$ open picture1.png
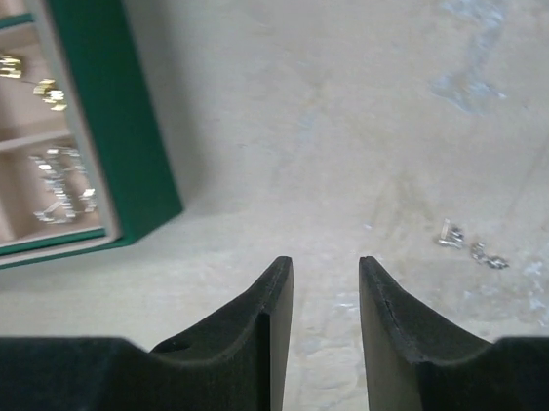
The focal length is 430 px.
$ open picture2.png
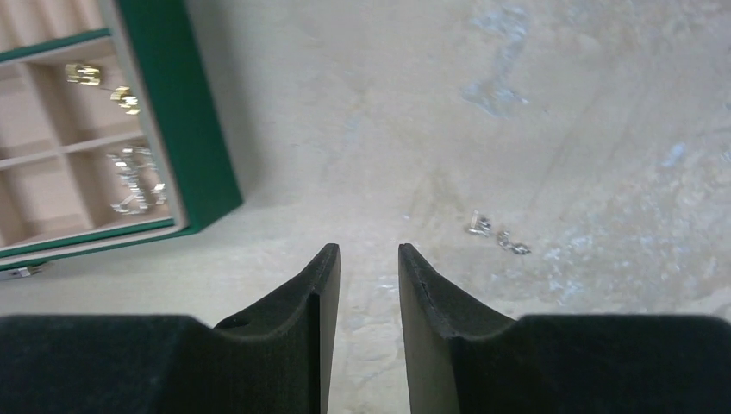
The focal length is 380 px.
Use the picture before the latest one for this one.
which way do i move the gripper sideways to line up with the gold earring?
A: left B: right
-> A: left
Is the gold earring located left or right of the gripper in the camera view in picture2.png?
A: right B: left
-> B: left
